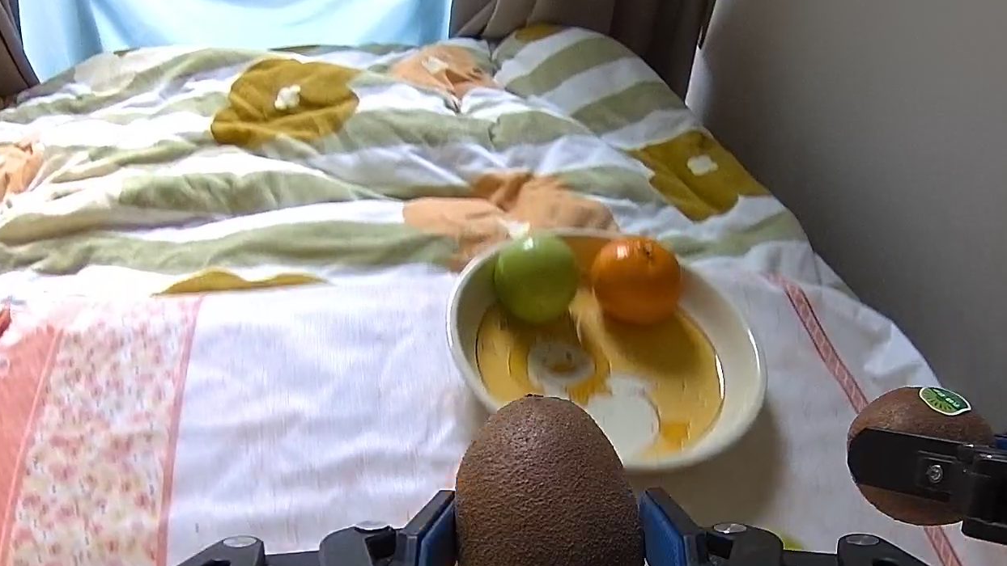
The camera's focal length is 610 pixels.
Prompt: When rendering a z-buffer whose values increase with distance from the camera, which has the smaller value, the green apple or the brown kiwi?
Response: the brown kiwi

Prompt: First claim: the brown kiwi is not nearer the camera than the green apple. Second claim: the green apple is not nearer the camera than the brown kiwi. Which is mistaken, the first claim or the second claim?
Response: the first claim

